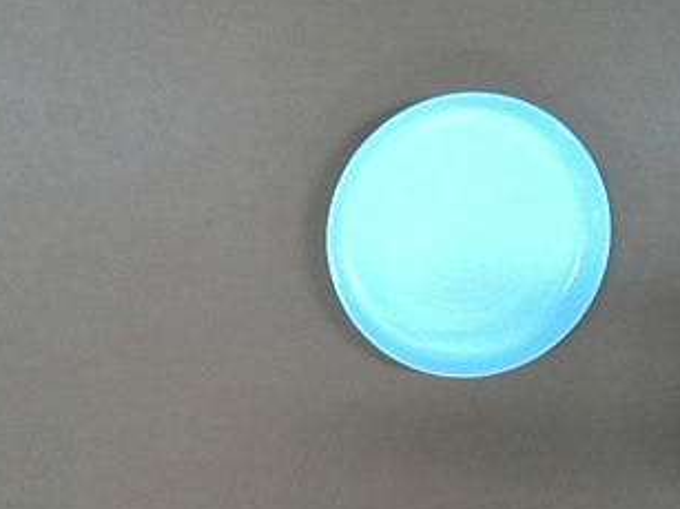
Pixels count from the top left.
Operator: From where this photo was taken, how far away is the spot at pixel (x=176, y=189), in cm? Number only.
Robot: 57.7
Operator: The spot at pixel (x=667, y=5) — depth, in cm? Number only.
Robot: 58.3
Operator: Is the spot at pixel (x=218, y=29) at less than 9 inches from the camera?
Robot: no
